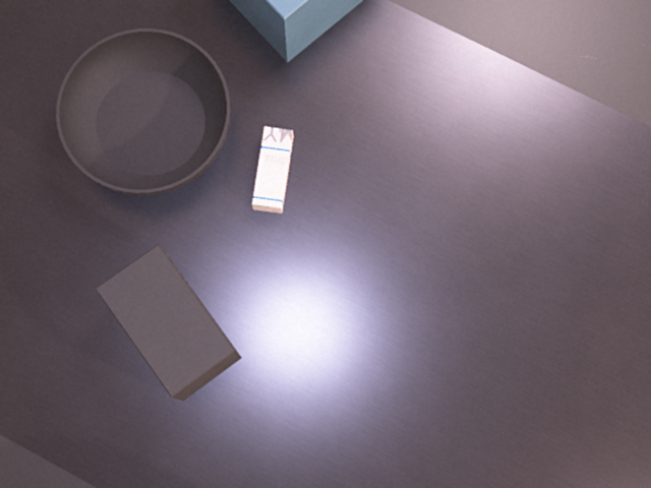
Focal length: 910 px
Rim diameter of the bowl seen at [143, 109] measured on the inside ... 4.2 inches
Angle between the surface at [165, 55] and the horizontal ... 44 deg
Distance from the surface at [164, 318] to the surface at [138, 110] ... 6.1 inches
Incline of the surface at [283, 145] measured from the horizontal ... 1 deg
